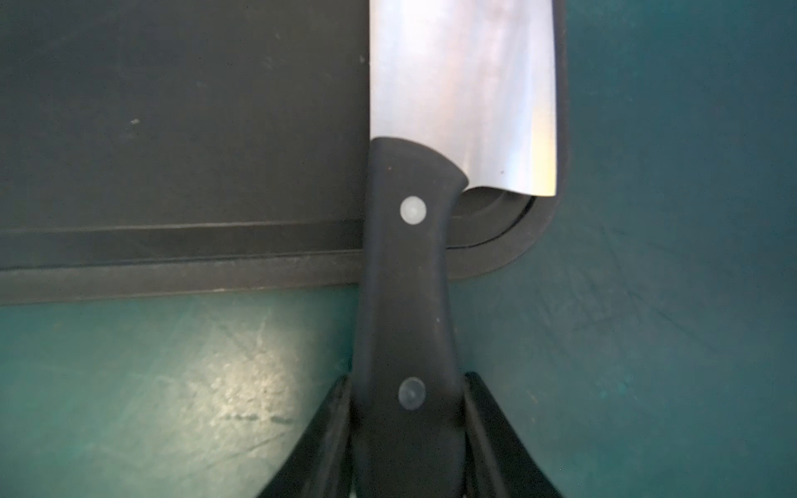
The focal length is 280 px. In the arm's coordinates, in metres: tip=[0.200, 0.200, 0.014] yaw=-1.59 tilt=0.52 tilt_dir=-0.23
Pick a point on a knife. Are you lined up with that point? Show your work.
Knife: at (463, 59)
Going straight down, the gripper lands at: (398, 400)
Offset right in the picture: about 0.025 m
Offset up in the picture: about 0.116 m
Picture right, in the arm's axes = (cos(yaw), sin(yaw)) = (cos(-1.59), sin(-1.59)) = (-0.019, -1.000)
Picture up, in the arm's axes = (-sin(yaw), cos(yaw)) = (1.000, -0.019)
Move = offset right * picture right + offset up * picture up = 0.025 * (-0.019, -1.000) + 0.116 * (1.000, -0.019) = (0.116, -0.027) m
New position = tip + move = (0.200, 0.200) + (0.116, -0.027) = (0.316, 0.173) m
Length of the move = sqrt(0.116^2 + (-0.027)^2) = 0.119 m
Lined up (within 0.02 m)? 0.119 >= 0.02, so no
